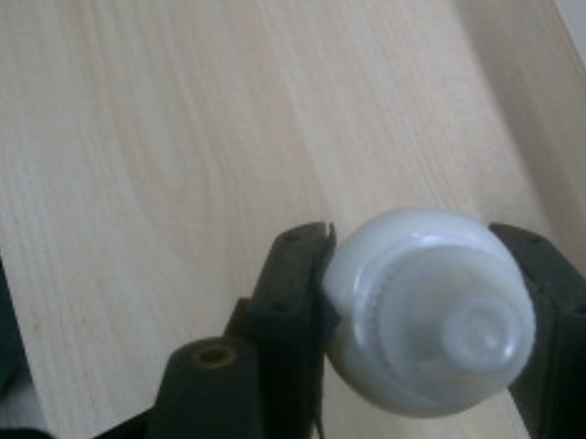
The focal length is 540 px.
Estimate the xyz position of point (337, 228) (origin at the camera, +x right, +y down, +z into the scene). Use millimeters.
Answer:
(16, 3, 183)

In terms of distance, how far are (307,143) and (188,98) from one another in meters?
0.045

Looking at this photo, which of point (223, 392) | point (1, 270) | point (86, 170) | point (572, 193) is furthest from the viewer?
point (1, 270)

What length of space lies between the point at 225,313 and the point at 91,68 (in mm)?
100

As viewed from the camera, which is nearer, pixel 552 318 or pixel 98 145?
pixel 552 318

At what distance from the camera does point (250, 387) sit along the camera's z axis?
6.5 cm

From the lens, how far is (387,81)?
0.190 m

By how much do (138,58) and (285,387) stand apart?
15.9 cm

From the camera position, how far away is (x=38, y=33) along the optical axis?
0.207m

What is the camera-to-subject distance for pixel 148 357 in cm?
18.3

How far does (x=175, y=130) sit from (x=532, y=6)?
135mm

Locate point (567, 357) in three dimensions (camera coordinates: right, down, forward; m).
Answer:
(0.038, 0.019, 0.071)

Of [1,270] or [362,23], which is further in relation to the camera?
[1,270]

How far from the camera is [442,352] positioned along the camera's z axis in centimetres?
6.9

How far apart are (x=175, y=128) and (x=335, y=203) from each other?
0.062 m

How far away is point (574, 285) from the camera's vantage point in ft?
0.257

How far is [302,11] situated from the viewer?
198 mm

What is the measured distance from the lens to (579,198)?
0.175m

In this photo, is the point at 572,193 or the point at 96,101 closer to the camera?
the point at 572,193

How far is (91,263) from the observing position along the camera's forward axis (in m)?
0.191

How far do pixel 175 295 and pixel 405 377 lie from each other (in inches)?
4.92

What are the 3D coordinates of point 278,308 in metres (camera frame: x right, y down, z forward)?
(-0.002, 0.013, 0.078)

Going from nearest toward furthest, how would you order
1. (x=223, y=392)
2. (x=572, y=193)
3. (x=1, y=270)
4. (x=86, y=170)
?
(x=223, y=392) < (x=572, y=193) < (x=86, y=170) < (x=1, y=270)
